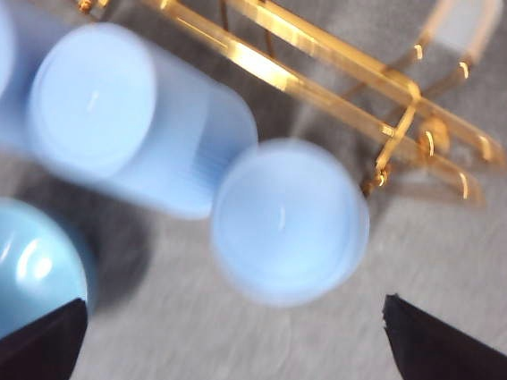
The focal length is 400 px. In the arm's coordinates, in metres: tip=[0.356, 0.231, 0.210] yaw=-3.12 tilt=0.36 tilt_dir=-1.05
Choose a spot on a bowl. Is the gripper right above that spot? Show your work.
Bowl: pixel (4, 269)
Where the gripper would land: (250, 288)
Gap right in the picture ≈ -0.206 m
Gap up in the picture ≈ -0.026 m, after correcting for the viewing angle (in raw pixels, the point is above the landing spot)
Picture right, in the arm's axes = (cos(yaw), sin(yaw)) = (cos(-3.12), sin(-3.12)) = (-1.000, -0.022)
Picture up, in the arm's axes = (-sin(yaw), cos(yaw)) = (0.022, -1.000)
Move = gap right * picture right + gap up * picture up = -0.206 * (-1.000, -0.022) + (-0.026) * (0.022, -1.000) = (0.205, 0.031) m
Goal = tip + move = (0.356, 0.231) + (0.205, 0.031) = (0.561, 0.262) m
Length of the move = sqrt(0.205^2 + 0.031^2) = 0.207 m
Lined up (within 0.02 m)? 0.207 >= 0.02, so no
